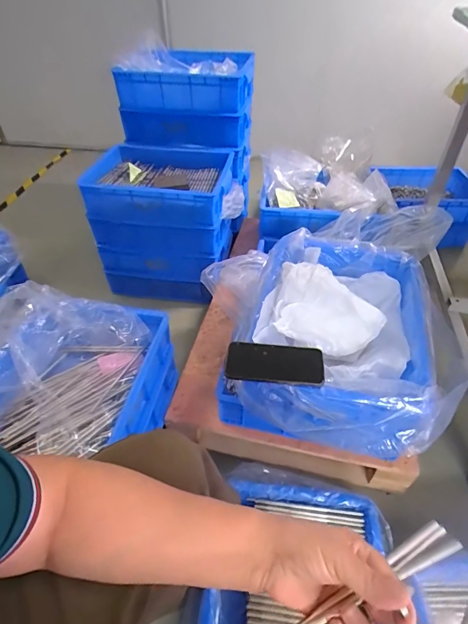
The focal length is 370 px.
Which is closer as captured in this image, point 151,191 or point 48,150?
point 151,191

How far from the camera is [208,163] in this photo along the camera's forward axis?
1.17 m

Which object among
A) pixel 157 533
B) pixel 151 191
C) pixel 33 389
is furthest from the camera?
pixel 151 191

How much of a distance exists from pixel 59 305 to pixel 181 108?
0.71 meters

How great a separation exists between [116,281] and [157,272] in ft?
0.56

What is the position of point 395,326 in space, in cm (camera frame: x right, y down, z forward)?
(33.5, 3.0, 75.9)

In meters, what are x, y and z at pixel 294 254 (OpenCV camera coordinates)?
(0.132, -0.127, 0.806)

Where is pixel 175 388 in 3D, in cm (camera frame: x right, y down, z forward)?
(-14.5, 19.0, 91.4)

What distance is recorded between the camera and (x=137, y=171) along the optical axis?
1139 millimetres

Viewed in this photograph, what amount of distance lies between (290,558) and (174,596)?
194 mm

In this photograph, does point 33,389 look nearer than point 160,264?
Yes

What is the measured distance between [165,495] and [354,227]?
0.88 m

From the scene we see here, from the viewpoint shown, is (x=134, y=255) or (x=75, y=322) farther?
(x=134, y=255)

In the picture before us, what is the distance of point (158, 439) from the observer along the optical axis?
44.6cm

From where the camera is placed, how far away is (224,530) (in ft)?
1.04

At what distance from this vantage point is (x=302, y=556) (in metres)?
0.30

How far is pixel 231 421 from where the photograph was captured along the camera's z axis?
822 millimetres

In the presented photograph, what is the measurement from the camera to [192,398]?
0.88m

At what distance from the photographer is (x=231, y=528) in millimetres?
320

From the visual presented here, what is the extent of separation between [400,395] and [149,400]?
0.47 metres

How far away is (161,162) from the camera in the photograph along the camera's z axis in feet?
3.80

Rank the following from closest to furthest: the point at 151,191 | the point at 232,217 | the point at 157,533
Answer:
the point at 157,533, the point at 151,191, the point at 232,217
